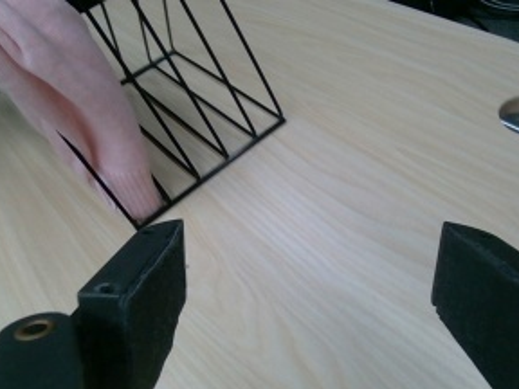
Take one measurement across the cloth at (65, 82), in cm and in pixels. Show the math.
Real size ≈ 6.5 cm
Opposite edges: (27, 118), (101, 50)
Size in pixels = √((101 - 27)² + (118 - 50)²) = 100 px
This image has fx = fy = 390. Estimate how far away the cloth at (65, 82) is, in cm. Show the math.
Depth = focal length × real size / size in pixels = 390 × 6.5 / 100 = 25.4 cm
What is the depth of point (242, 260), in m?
0.282
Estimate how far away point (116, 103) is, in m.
0.256
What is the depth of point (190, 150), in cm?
35.3
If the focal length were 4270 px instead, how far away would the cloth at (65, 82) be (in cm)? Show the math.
Depth = focal length × real size / size in pixels = 4270 × 6.5 / 100 = 277.6 cm
